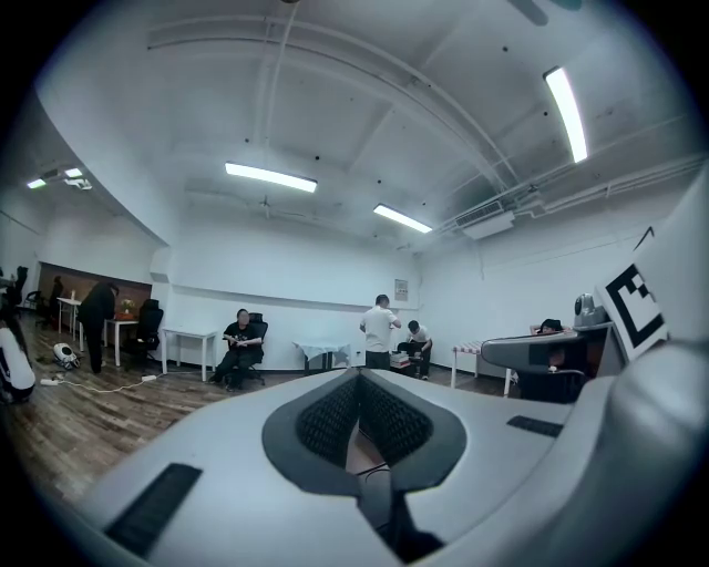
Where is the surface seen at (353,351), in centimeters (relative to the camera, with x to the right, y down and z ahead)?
(-9.6, 157.2, 378.2)

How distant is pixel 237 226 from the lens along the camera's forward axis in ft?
9.802

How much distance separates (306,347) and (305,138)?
3194mm

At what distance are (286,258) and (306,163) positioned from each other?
75.12 inches

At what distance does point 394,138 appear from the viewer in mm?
1966

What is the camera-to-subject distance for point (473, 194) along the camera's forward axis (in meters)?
2.784

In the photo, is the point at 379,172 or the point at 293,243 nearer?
the point at 379,172

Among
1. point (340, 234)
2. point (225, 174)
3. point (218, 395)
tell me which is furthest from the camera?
point (340, 234)

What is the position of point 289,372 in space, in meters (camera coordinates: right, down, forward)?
(-1.406, 1.810, 3.083)

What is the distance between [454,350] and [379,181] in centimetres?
333.9

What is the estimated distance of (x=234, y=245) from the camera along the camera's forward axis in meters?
2.930

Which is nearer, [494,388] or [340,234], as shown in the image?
[494,388]

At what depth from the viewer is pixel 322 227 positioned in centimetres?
385.0

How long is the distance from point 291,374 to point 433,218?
4.758m

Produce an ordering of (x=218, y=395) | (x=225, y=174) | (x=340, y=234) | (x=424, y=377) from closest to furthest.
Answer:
(x=218, y=395) → (x=225, y=174) → (x=424, y=377) → (x=340, y=234)

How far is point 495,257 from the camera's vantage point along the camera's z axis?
3.063m

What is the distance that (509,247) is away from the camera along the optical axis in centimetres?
281.6

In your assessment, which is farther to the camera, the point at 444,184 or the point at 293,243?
the point at 293,243

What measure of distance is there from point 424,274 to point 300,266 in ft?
11.388

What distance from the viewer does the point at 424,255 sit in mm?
4845

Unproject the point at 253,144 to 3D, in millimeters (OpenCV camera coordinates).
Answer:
(-1578, -2118, 1834)

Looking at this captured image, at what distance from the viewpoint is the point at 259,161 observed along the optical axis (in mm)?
2136

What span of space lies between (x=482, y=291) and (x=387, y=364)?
2781 mm
